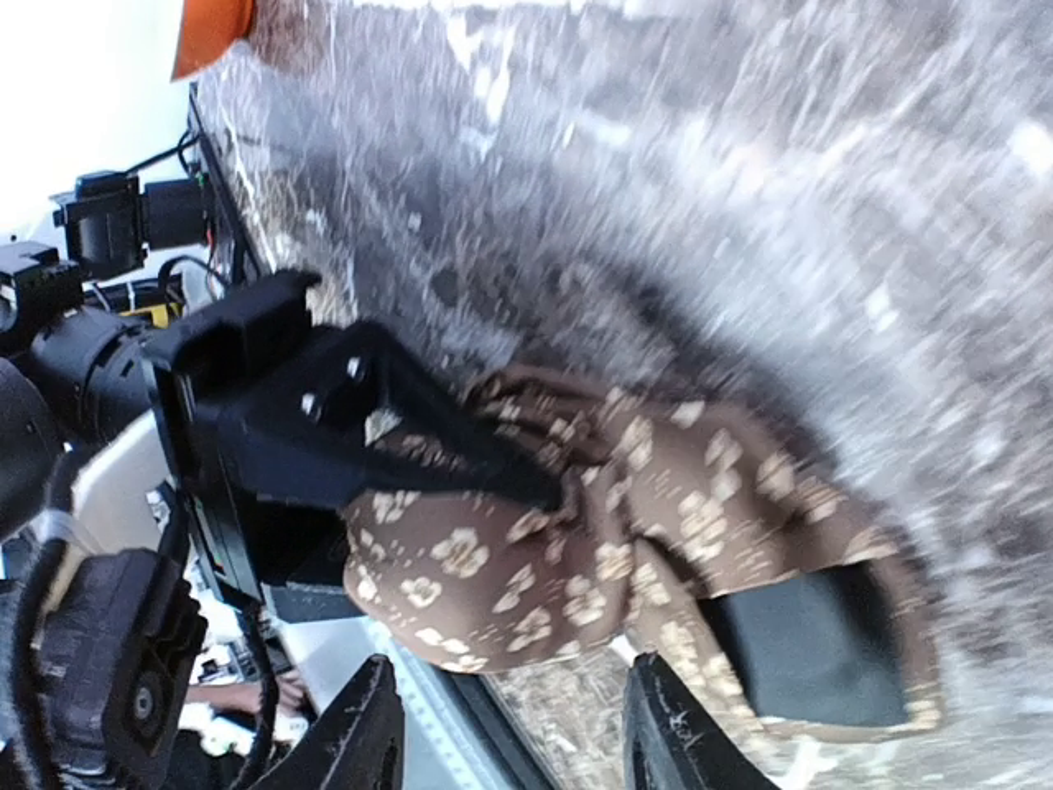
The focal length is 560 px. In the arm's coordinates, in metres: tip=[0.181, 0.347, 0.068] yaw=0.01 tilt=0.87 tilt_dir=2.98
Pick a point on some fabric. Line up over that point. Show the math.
Fabric: at (688, 509)
Going straight down, the gripper lands at: (680, 569)
Offset right in the picture: about 0.000 m
Offset up in the picture: about 0.017 m
Picture right, in the arm's axes = (cos(yaw), sin(yaw)) = (cos(0.01), sin(0.01)) = (1.000, 0.010)
Picture up, in the arm's axes = (-sin(yaw), cos(yaw)) = (-0.010, 1.000)
Move = offset right * picture right + offset up * picture up = 0.000 * (1.000, 0.010) + 0.017 * (-0.010, 1.000) = (0.000, 0.017) m
New position = tip + move = (0.181, 0.347) + (0.000, 0.017) = (0.181, 0.364) m
Length of the move = sqrt(0.000^2 + 0.017^2) = 0.017 m
Lined up before the move (within 0.02 m)? 0.017 < 0.02, so yes
